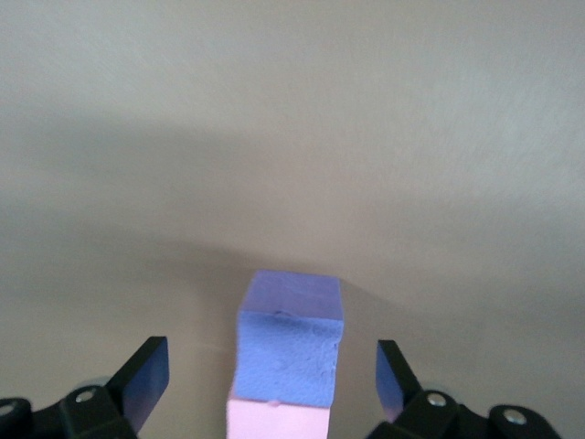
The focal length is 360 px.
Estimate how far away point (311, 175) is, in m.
0.229
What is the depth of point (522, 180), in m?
0.221
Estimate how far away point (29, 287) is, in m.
0.264
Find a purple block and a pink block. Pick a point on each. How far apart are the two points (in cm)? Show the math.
Purple block: at (290, 340), depth: about 18.3 cm
Pink block: at (277, 422), depth: about 19.6 cm
Difference in the image plane: about 5.1 cm
Depth difference = 19.6 - 18.3 = 1.3 cm
Distance = sqrt(difference in the image plane^2 + depth difference^2) = sqrt(5.1^2 + 1.3^2) = 5.3 cm
